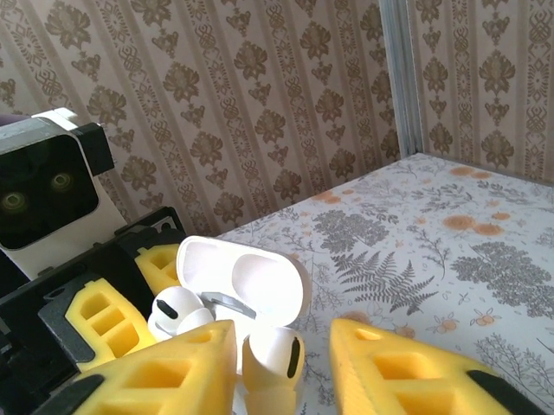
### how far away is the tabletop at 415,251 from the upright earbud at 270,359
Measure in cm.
41.8

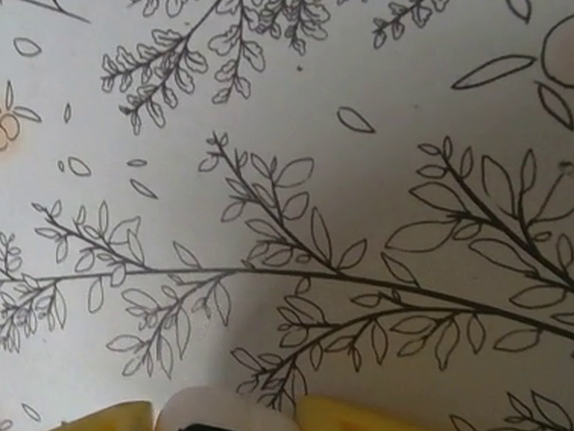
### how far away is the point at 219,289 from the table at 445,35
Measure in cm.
5.0

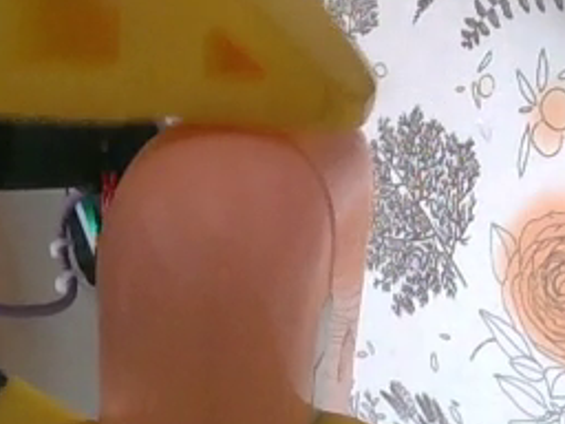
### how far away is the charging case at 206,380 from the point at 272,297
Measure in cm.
1.0

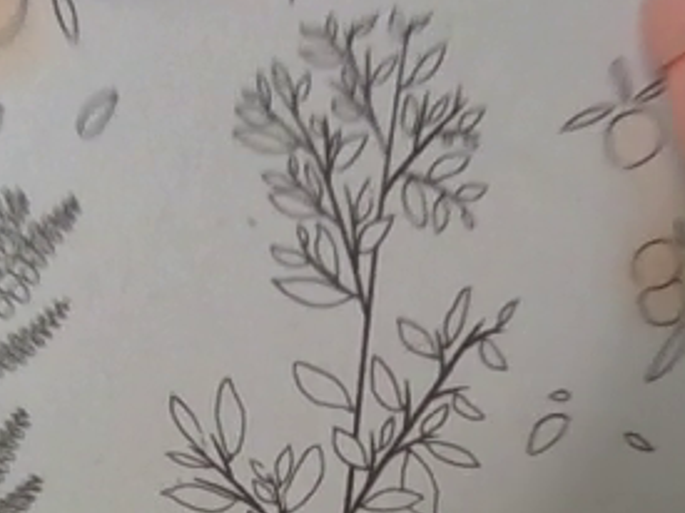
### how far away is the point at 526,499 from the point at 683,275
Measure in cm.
2.8

